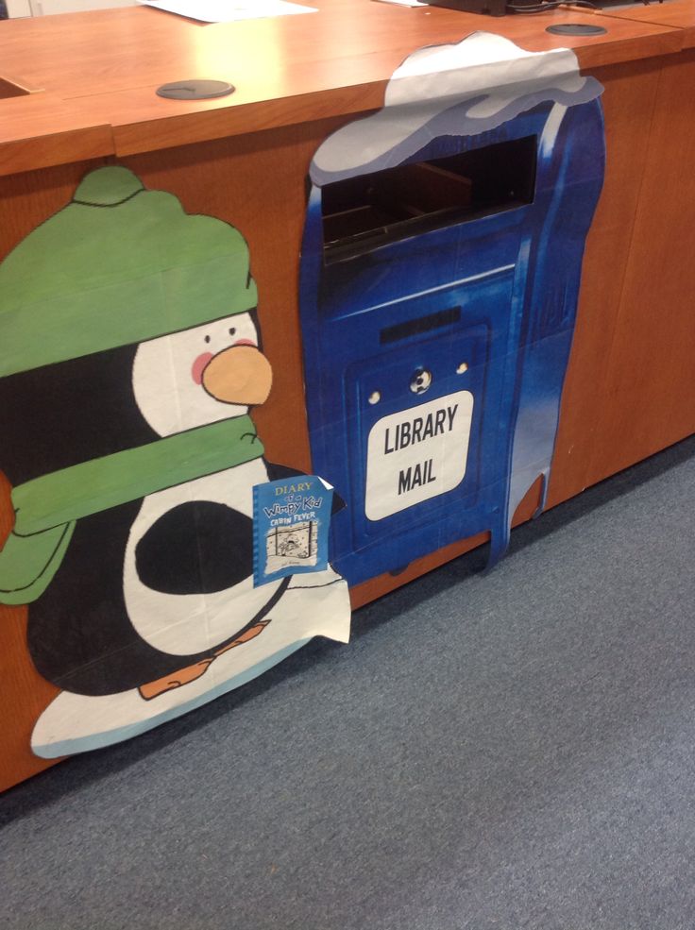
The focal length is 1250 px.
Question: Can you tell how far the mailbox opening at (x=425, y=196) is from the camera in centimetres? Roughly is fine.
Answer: approx. 236 cm

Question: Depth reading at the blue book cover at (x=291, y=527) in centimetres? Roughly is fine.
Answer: approx. 221 cm

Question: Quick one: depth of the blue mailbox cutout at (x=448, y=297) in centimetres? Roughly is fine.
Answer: approx. 220 cm

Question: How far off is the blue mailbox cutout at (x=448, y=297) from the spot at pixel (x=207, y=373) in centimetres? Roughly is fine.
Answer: approx. 48 cm

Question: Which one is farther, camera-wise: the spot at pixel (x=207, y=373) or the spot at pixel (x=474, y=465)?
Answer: the spot at pixel (x=474, y=465)

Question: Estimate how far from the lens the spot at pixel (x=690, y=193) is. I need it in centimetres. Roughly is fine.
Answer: approx. 247 cm

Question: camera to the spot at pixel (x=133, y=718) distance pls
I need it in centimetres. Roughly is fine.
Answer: approx. 219 cm

